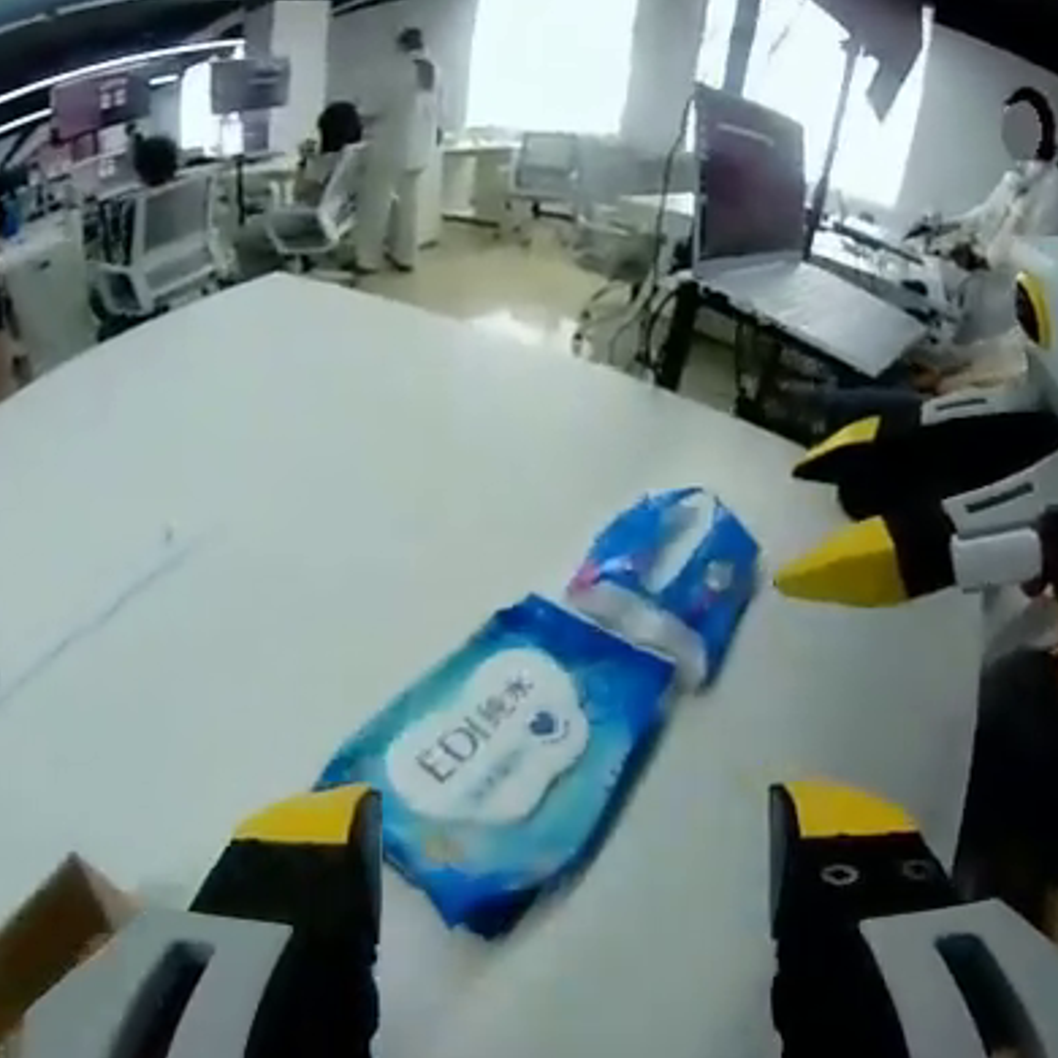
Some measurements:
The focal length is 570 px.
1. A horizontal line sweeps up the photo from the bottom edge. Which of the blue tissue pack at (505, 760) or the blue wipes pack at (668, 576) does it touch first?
The blue tissue pack.
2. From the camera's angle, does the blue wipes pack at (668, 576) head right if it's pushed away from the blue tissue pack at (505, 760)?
Yes.
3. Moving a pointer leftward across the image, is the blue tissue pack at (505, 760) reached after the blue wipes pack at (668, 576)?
Yes.
